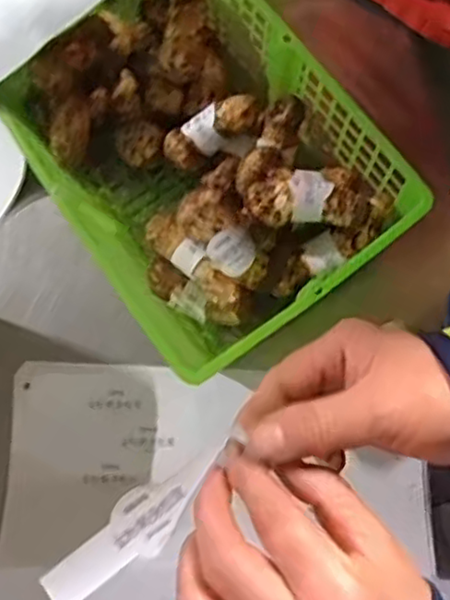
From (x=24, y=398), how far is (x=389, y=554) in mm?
342

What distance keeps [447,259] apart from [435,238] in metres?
0.02

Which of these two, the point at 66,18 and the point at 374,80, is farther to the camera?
the point at 374,80

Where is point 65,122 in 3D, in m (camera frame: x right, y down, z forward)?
(-0.129, -0.144, 0.523)

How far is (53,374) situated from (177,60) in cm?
27.3

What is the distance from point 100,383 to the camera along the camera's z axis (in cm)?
53.9

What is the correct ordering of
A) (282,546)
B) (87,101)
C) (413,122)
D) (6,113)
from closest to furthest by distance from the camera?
(282,546)
(6,113)
(87,101)
(413,122)

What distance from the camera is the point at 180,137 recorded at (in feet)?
1.71

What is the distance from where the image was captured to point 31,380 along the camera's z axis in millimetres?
538

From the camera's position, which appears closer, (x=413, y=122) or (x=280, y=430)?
(x=280, y=430)

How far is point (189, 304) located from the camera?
1.676 feet

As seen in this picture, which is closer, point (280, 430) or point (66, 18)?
point (280, 430)

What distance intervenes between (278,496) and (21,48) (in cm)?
37.3

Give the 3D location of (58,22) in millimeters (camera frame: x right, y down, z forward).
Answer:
(-125, -208, 478)

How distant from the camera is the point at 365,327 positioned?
31.0cm

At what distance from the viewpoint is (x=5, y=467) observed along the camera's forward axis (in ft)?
1.73

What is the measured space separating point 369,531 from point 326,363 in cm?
7.4

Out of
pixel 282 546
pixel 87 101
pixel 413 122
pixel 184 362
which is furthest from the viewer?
pixel 413 122

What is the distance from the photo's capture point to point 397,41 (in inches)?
24.10

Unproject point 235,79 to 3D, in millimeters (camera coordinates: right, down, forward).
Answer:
(10, -203, 585)

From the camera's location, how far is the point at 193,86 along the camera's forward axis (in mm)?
552

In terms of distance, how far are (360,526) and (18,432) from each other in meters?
0.33

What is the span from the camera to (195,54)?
51.9 centimetres
